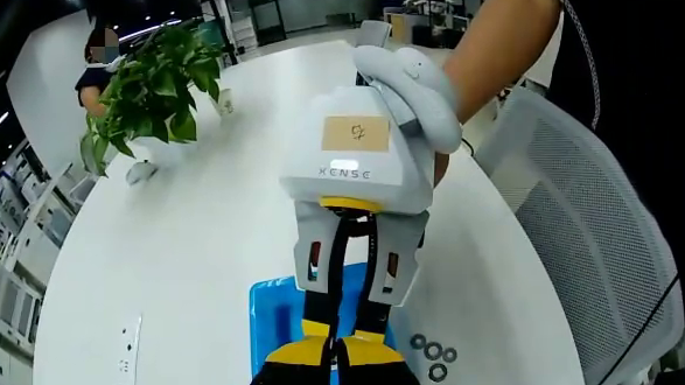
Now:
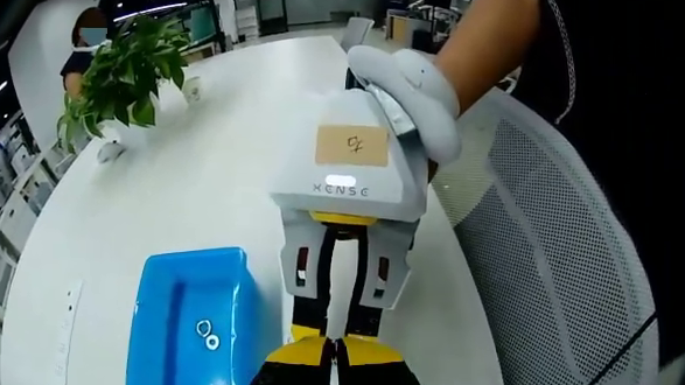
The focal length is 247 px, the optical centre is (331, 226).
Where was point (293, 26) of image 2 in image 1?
[291, 33]
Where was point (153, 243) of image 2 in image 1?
[229, 263]
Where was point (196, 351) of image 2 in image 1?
hidden
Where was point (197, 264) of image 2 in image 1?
hidden
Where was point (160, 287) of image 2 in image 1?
[263, 309]
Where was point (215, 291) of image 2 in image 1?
hidden
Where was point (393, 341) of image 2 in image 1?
[492, 321]
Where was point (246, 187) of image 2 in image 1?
hidden
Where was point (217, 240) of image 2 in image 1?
hidden
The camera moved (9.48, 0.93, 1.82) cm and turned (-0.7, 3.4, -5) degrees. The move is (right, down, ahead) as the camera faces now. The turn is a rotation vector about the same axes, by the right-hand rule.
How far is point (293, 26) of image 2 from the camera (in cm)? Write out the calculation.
Match in image 1: (291, 33)
Lens distortion: too large to triangulate
Depth ~ 453.2 cm
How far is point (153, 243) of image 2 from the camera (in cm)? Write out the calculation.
Match in image 1: (229, 263)
Lens distortion: too large to triangulate
Depth ~ 28.4 cm
